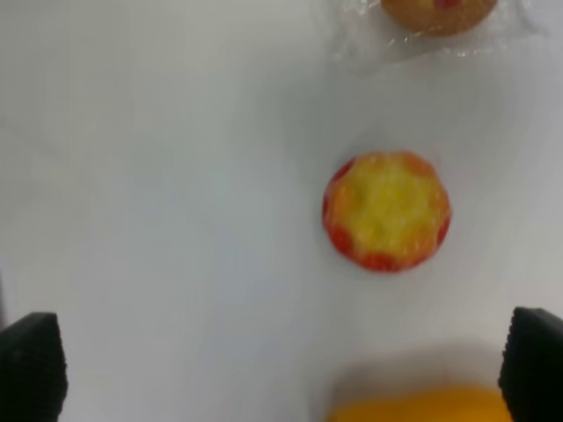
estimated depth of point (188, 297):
30.6 cm
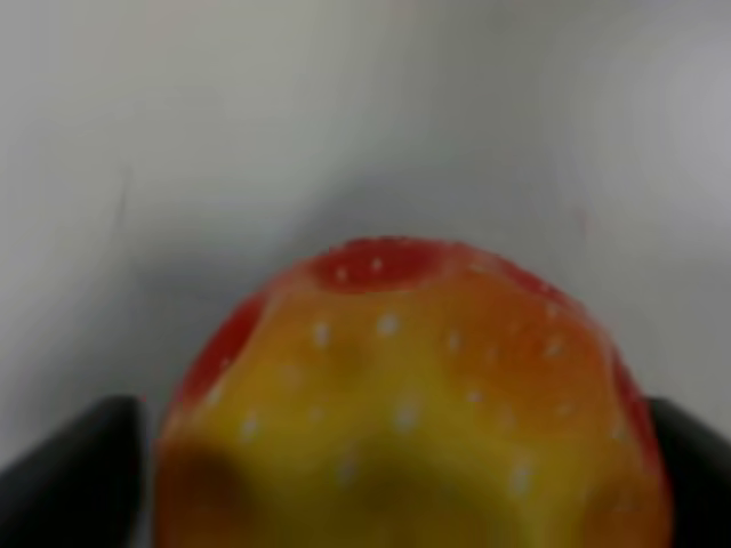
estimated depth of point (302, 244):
13.2 cm
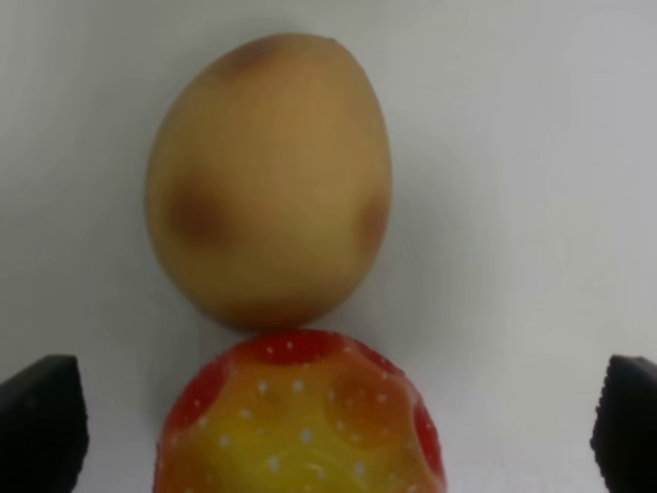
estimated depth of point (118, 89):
18.6 cm
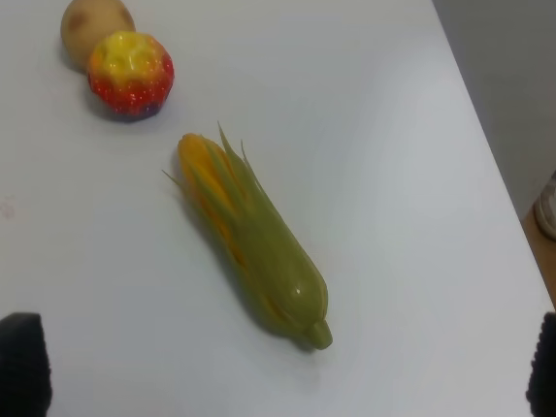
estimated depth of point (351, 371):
37.3 cm
